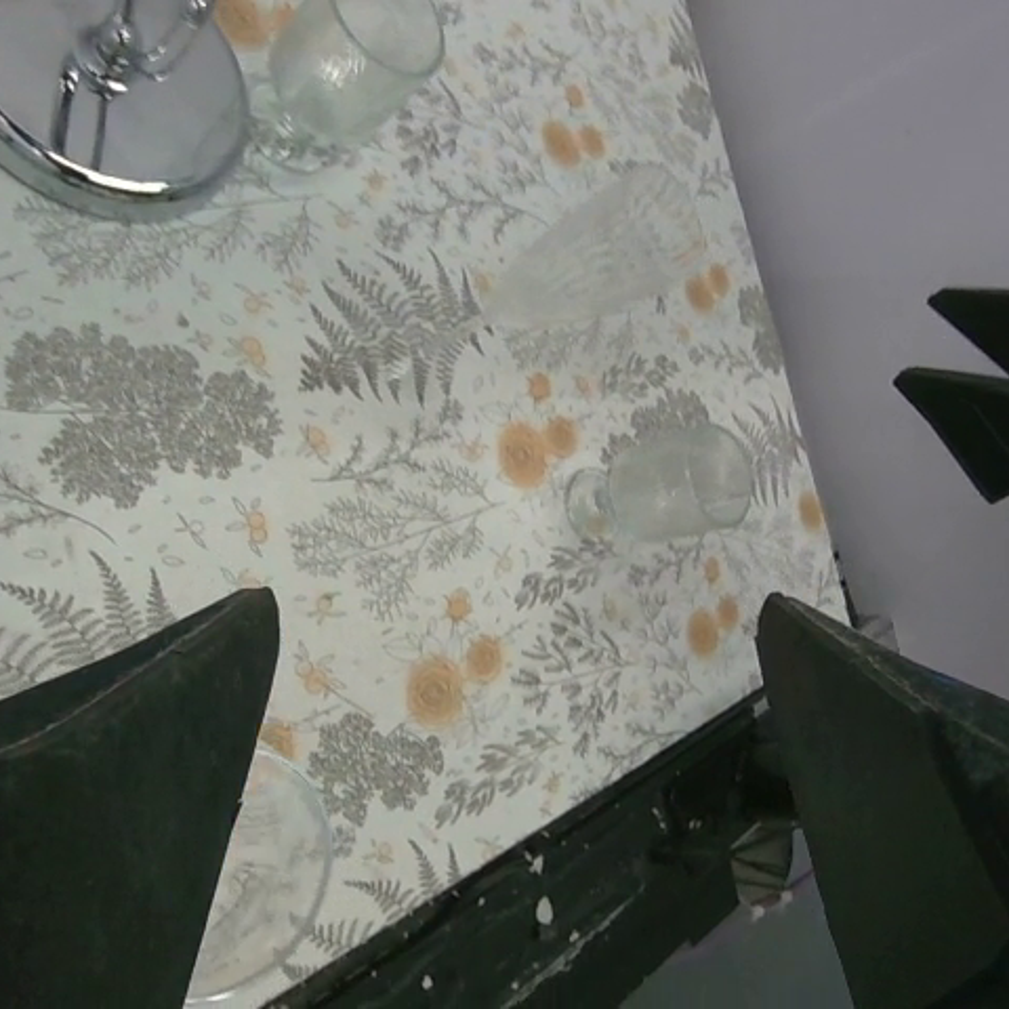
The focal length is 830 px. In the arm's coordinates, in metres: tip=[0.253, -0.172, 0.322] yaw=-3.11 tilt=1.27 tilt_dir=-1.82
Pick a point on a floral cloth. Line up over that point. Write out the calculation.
Floral cloth: at (143, 421)
Where the gripper would land: (73, 691)
Error right in the image ≈ 0.011 m
Error up in the image ≈ 0.131 m
Image right, in the arm's axes = (cos(yaw), sin(yaw)) = (cos(-3.11), sin(-3.11)) = (-1.000, -0.032)
Image up, in the arm's axes = (-sin(yaw), cos(yaw)) = (0.032, -1.000)
Move = error right × image right + error up × image up = 0.011 × (-1.000, -0.032) + 0.131 × (0.032, -1.000) = (-0.007, -0.131) m
Target = tip + move = (0.253, -0.172) + (-0.007, -0.131) = (0.246, -0.303) m
Distance to move = √((-0.007)² + (-0.131)²) = 0.131 m
Already lined up (within 0.02 m)? 0.131 ≥ 0.02, so no
